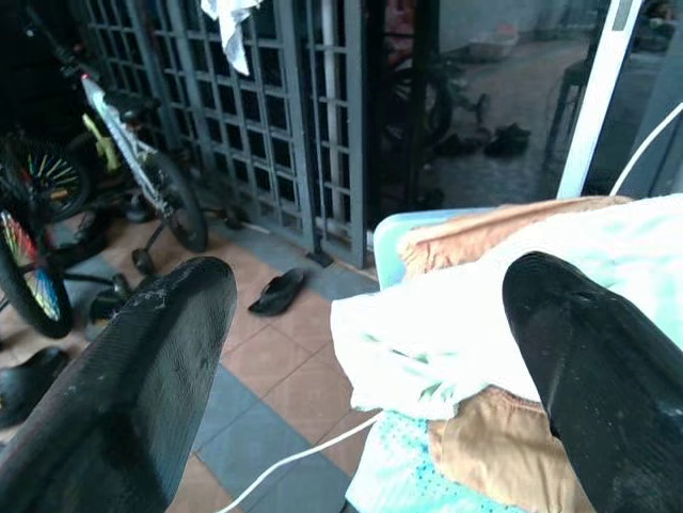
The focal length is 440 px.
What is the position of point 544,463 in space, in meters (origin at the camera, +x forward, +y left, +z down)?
(0.285, -0.131, 0.137)

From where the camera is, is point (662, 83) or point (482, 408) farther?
point (662, 83)

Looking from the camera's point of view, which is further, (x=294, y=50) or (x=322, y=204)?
(x=322, y=204)

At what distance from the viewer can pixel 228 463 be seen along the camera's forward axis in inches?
37.50

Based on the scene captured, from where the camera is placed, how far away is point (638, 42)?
2.766ft

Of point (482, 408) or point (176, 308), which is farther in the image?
point (482, 408)

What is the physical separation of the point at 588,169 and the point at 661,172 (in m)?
0.220

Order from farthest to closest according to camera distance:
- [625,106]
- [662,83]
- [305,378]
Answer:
1. [305,378]
2. [625,106]
3. [662,83]

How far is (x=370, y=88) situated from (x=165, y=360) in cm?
129.2

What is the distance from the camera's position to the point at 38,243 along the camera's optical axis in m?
1.250

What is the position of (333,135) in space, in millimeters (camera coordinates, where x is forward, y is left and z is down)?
(1276, 39, -359)

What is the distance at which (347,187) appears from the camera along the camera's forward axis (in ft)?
4.420

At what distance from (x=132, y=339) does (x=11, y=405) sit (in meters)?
1.295

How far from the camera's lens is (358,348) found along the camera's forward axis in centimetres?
39.0

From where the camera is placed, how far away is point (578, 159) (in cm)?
99.1

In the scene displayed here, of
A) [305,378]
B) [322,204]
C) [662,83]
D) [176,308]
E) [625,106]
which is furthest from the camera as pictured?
[322,204]

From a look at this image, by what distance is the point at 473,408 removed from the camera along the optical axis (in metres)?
0.326

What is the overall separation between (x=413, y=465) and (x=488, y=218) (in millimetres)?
243

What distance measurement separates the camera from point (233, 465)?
948 mm

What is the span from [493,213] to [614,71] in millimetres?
675

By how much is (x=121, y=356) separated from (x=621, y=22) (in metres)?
1.098

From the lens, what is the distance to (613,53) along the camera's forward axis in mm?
866

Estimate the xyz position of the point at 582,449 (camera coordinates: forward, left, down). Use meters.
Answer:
(0.074, -0.040, 0.033)
